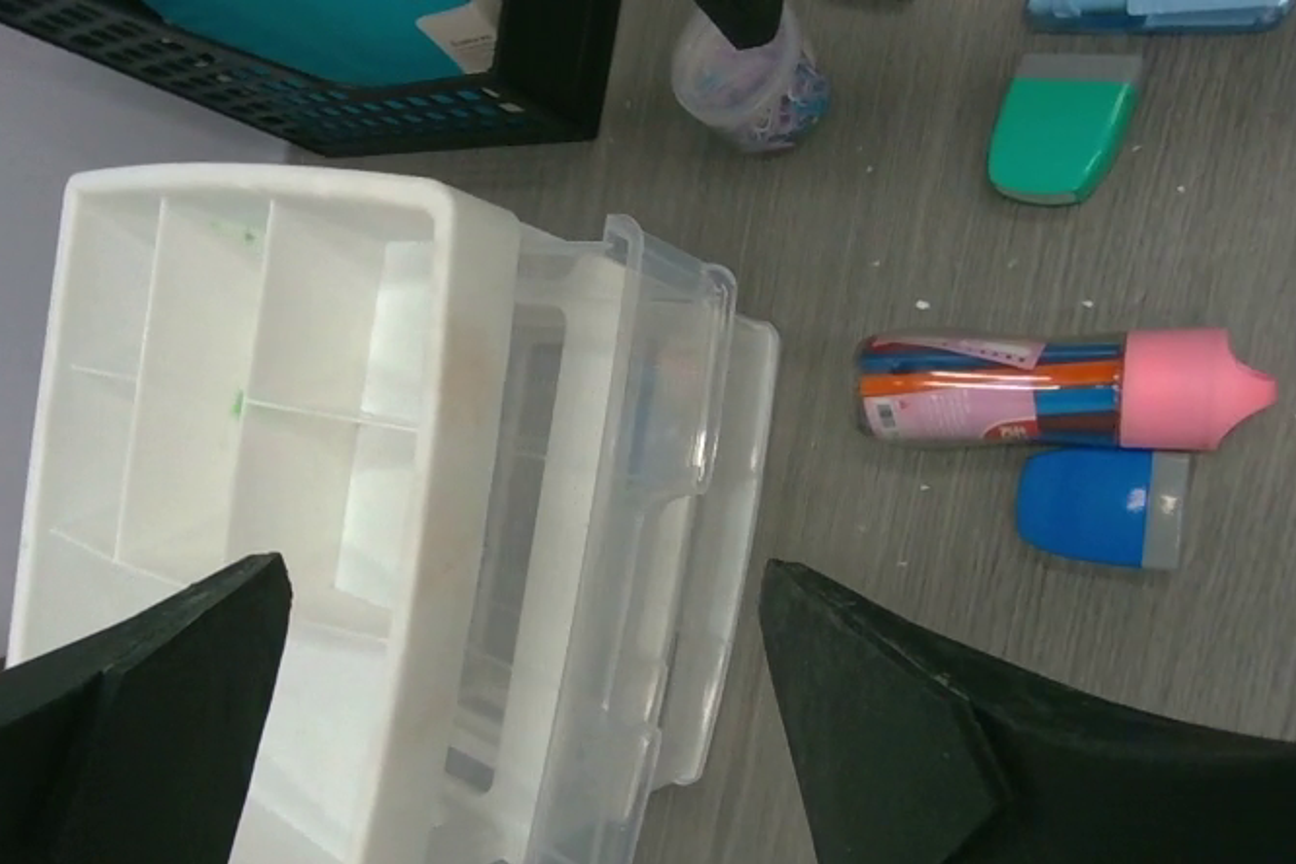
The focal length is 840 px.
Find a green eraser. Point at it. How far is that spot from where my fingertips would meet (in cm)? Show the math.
Where the fingertips would meet: at (517, 573), depth ≈ 14.9 cm
Green eraser: at (1071, 98), depth ≈ 31.9 cm
Ahead = object depth - fingertip depth = 31.9 - 14.9 = 17.0 cm
Right of the fingertips ≈ 20.9 cm
Down from the fingertips ≈ -16.1 cm
Straight-line distance = √(ahead² + right² + down²) = √(17.0² + 20.9² + (-16.1)²) = 31.4 cm
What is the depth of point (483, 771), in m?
0.323
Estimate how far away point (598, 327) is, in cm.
30.7
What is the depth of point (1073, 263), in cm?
33.5
